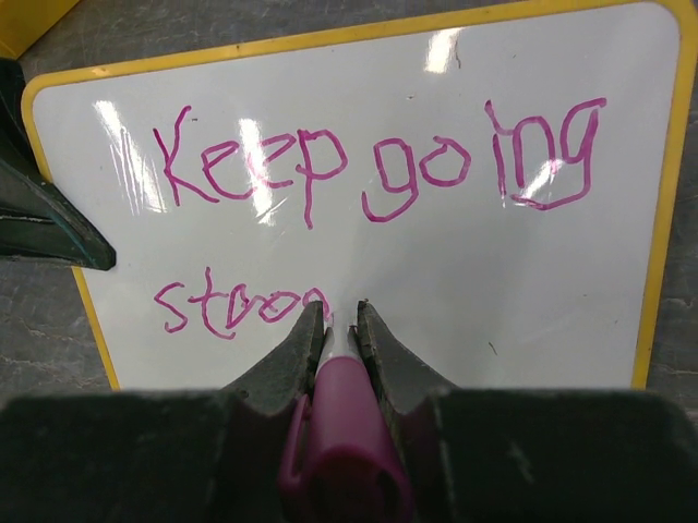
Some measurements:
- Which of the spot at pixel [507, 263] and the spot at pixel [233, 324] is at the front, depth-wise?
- the spot at pixel [507, 263]
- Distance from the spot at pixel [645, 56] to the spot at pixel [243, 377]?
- 17.7 cm
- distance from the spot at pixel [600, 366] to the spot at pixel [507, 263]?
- 6.7 cm
